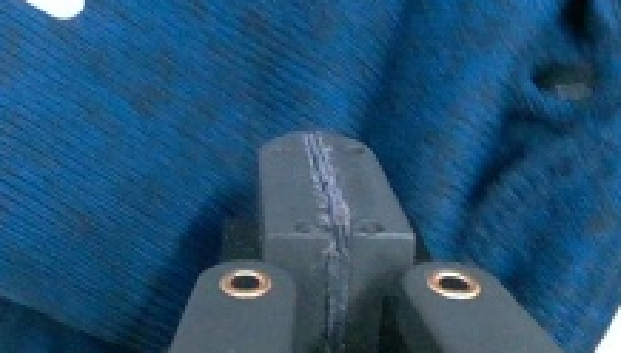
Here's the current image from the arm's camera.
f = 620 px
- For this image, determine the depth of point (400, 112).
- Approximately 13.8 cm.
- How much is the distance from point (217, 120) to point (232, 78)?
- Best guess: 1.0 cm.
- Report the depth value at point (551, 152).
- Roughly 13.5 cm.
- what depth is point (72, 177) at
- Roughly 12.7 cm from the viewpoint.
